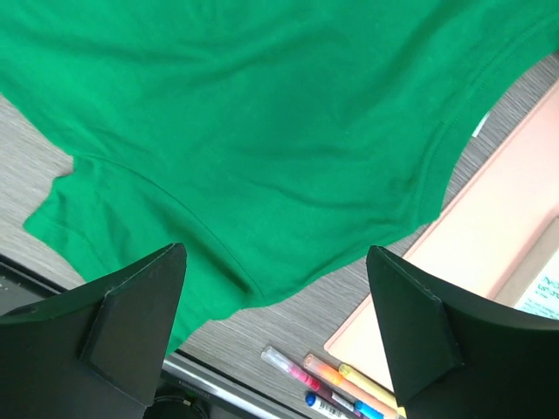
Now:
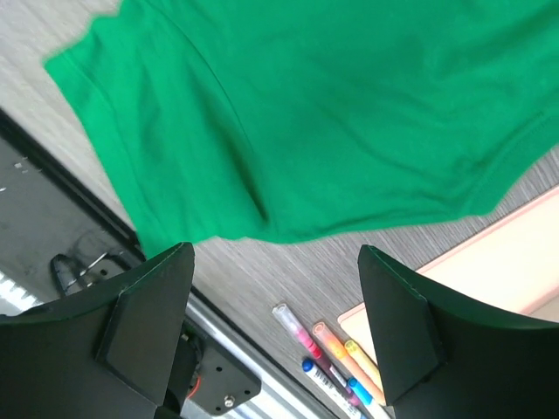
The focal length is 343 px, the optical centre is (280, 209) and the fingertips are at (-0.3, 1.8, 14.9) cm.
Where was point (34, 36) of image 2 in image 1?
[10, 213]
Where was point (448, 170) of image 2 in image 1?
[386, 195]
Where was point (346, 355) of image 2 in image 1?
[342, 380]
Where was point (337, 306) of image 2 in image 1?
[319, 335]
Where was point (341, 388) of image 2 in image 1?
[349, 414]
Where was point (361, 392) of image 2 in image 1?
[369, 412]
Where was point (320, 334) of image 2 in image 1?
[312, 366]
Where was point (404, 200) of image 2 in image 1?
[361, 232]
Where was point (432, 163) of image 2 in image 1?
[371, 194]
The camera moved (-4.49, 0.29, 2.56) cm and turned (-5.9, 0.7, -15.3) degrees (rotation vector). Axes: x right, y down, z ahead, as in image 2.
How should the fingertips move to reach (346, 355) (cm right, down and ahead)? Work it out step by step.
Same point in image 1: (342, 380)
Lens distortion: small
Without the rotation = (342, 380) rotated by (5.9, -0.7, 15.3) degrees = (294, 347)
Disparity in x = 294 - 346 = -52 px
Pixels from centre = 294 - 280 = 14 px
Depth = (focal length × move right - pixels from centre × move ahead) / disparity = (343 × (-4.49) - 14 × 2.56) / (-52) = (-1540.07 - 35.84) / (-52) = -1575.91 / (-52) = 30.3 cm
Right of the camera ≈ 5.8 cm
Down from the camera ≈ 13.1 cm
From the fingertips = (right, down, depth) - fingertips = (5.8, 13.1, 30.3) - (-0.3, 1.8, 14.9) = (6.1, 11.3, 15.4) cm
Between the fingers? no
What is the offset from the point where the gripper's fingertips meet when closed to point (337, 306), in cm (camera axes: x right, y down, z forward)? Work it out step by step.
Same point in image 1: (319, 335)
Lens distortion: small
Without the rotation = (319, 335) rotated by (5.9, -0.7, 15.3) degrees = (285, 302)
Disparity in x = 285 - 337 = -52 px
Pixels from centre = 285 - 280 = 5 px
Depth = (focal length × move right - pixels from centre × move ahead) / disparity = (343 × (-4.49) - 5 × 2.56) / (-52) = (-1540.07 - 12.8) / (-52) = -1552.87 / (-52) = 29.9 cm
Right of the camera = (x - centre x) × depth / focal length = (337 - 280) × 29.9 / 343 = 5.0 cm
Down from the camera = (y - centre y) × depth / focal length = (306 - 209) × 29.9 / 343 = 8.5 cm
From the fingertips = (right, down, depth) - fingertips = (5.0, 8.5, 29.9) - (-0.3, 1.8, 14.9) = (5.3, 6.7, 15.0) cm
Between the fingers? no
